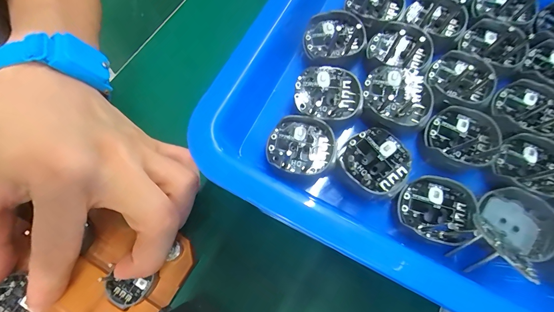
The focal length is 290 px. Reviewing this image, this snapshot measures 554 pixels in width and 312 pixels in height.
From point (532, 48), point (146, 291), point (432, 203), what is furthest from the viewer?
point (146, 291)

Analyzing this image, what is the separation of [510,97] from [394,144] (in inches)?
2.50

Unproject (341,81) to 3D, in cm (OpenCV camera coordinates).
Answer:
(2.7, -3.1, 12.4)

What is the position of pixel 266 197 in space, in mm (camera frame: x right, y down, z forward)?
(-4, 18, 128)

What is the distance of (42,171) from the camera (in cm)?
14.0

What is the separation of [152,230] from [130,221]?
1.4cm

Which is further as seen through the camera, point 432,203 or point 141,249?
point 141,249

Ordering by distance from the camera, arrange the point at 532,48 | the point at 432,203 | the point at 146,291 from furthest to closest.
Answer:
the point at 146,291, the point at 532,48, the point at 432,203

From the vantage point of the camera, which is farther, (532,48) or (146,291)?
(146,291)

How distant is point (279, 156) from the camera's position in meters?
0.118

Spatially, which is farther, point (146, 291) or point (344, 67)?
point (146, 291)

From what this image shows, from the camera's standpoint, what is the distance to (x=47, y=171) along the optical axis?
0.140 meters

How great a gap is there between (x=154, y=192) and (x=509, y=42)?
0.191 m

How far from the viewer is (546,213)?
11.4 centimetres

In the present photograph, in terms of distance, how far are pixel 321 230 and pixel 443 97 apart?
7.9 cm

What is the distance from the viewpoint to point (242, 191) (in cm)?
13.1

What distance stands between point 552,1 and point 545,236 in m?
0.113

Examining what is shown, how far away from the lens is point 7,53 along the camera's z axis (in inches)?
6.90

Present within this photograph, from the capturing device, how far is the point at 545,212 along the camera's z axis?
114 mm

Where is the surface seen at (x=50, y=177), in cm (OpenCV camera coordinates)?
(-10.8, 1.0, 13.9)

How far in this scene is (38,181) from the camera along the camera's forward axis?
0.463ft

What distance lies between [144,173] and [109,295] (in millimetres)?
76

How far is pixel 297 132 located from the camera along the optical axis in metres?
0.121
